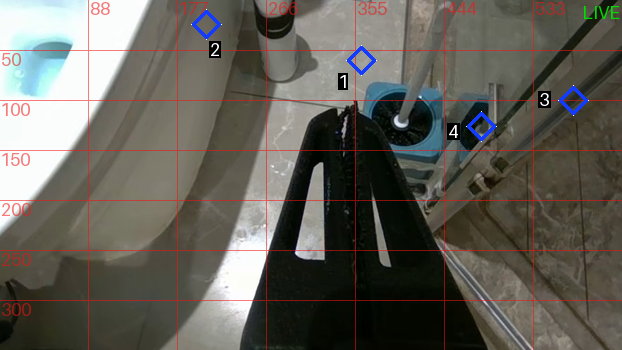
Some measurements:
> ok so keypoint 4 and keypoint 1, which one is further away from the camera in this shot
keypoint 1
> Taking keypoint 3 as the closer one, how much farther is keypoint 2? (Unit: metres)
0.350
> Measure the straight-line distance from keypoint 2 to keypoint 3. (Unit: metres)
0.493
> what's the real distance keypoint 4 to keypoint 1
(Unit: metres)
0.403
